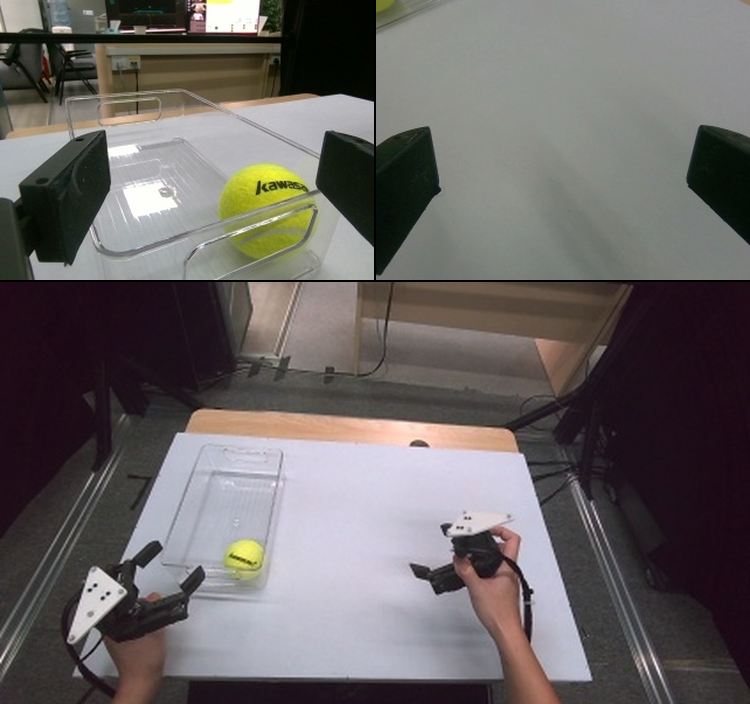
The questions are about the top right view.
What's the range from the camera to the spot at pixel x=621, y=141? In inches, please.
8.0
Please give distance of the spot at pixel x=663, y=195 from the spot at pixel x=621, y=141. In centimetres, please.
4.9
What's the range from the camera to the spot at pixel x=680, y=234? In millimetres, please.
171
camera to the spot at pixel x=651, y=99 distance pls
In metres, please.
0.226
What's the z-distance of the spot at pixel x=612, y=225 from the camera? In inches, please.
6.8
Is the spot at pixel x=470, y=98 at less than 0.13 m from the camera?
no
